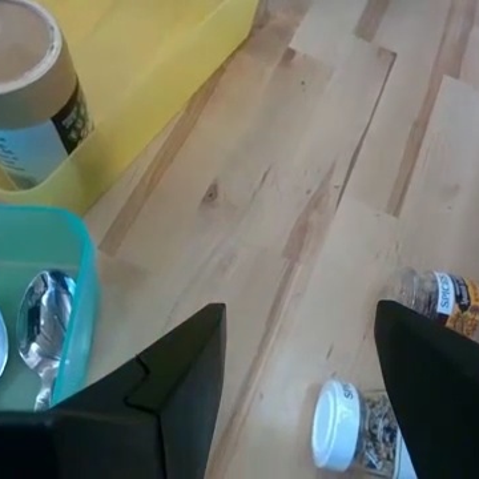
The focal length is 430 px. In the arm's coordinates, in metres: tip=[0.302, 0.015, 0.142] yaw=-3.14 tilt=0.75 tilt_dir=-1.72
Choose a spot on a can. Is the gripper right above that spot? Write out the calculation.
Can: pixel (0, 87)
Going straight down, the gripper lands at: (244, 378)
Error right in the image ≈ -0.114 m
Error up in the image ≈ 0.103 m
Image right, in the arm's axes = (cos(yaw), sin(yaw)) = (cos(-3.14), sin(-3.14)) = (-1.000, -0.002)
Image up, in the arm's axes = (-sin(yaw), cos(yaw)) = (0.002, -1.000)
Move = error right × image right + error up × image up = -0.114 × (-1.000, -0.002) + 0.103 × (0.002, -1.000) = (0.114, -0.103) m
New position = tip + move = (0.302, 0.015) + (0.114, -0.103) = (0.416, -0.088) m
Length of the move = √(0.114² + (-0.103)²) = 0.154 m
Lined up (within 0.02 m)? 0.154 ≥ 0.02, so no
